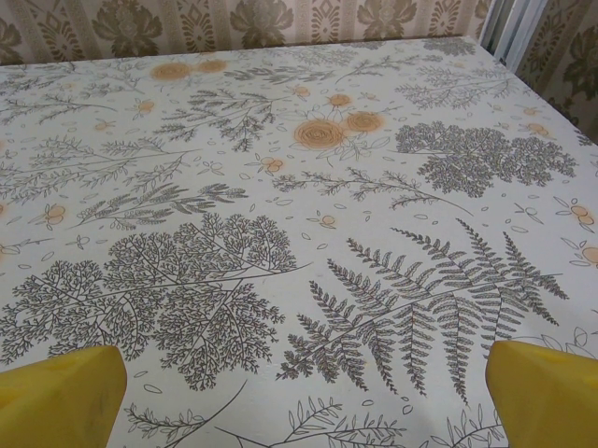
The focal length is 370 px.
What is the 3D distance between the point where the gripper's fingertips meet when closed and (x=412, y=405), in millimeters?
90

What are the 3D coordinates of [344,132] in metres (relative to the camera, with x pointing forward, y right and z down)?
(0.295, 0.034, -0.074)

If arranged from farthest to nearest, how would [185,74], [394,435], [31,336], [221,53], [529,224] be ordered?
[221,53] > [185,74] > [529,224] > [31,336] > [394,435]

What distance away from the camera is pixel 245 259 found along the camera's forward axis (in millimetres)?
209

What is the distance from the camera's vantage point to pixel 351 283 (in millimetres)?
199

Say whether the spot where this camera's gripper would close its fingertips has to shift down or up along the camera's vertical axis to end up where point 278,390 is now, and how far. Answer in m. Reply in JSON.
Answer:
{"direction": "down", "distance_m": 0.038}

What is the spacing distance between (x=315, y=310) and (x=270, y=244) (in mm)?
51

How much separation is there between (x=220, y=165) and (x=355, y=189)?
3.91 inches

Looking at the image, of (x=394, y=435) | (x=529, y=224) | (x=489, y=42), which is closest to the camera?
(x=394, y=435)

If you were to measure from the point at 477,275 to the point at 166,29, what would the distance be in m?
0.389

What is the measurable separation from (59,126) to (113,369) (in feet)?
0.942

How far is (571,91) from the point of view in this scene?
1.212ft

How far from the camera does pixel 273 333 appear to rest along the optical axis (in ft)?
0.586

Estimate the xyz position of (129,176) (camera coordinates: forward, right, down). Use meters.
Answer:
(0.258, -0.122, -0.033)

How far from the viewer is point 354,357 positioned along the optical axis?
0.562 feet

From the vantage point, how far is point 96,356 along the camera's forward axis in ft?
0.274

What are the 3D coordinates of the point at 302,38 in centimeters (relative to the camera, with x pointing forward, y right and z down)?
(42.1, 0.1, -21.5)

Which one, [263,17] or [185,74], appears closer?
[185,74]

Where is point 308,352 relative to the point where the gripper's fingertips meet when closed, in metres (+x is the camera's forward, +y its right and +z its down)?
(0.079, 0.002, 0.025)

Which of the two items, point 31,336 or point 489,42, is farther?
point 489,42

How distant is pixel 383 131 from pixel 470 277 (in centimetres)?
14.4

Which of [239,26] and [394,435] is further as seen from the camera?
[239,26]

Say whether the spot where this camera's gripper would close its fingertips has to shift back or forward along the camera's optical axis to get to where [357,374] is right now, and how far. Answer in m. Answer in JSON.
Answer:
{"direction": "forward", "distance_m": 0.072}

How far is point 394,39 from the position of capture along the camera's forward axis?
436mm

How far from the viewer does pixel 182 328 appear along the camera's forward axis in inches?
7.11

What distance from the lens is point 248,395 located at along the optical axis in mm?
160

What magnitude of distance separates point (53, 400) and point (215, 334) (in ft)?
0.366
